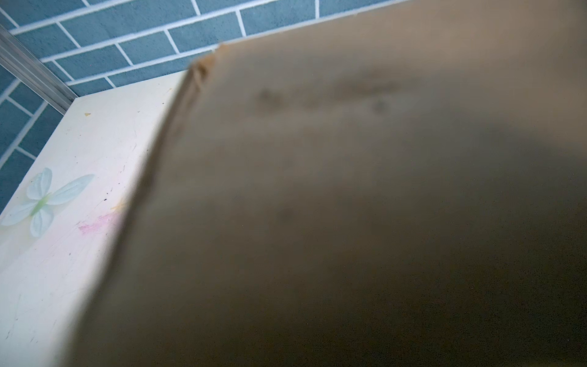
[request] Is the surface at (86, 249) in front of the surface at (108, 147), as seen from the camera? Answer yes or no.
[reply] Yes.
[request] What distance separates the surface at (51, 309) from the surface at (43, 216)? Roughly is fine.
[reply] 0.13 m.
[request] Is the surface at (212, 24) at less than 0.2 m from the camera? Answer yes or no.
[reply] No.
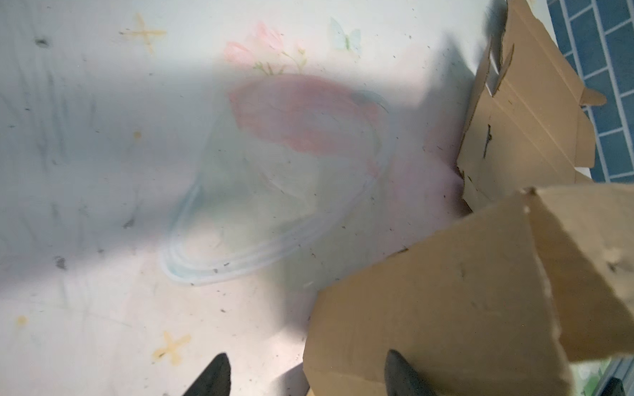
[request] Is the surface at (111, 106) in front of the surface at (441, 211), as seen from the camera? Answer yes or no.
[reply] Yes.
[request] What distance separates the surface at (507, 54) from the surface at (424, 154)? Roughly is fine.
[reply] 0.27 m.
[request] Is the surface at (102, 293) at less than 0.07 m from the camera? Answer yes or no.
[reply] No.
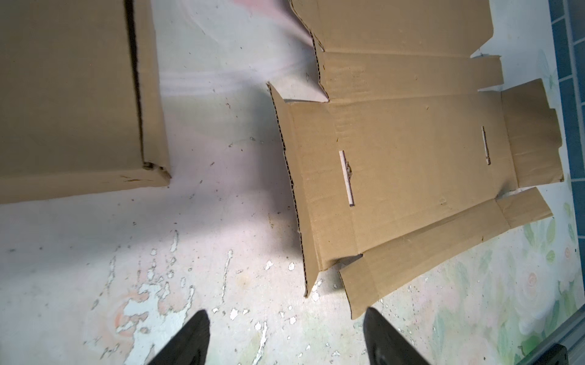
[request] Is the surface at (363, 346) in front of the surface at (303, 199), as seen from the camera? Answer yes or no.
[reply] No.
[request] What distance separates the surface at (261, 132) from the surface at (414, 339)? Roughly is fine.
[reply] 0.30 m.
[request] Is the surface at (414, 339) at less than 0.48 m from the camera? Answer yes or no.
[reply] Yes.
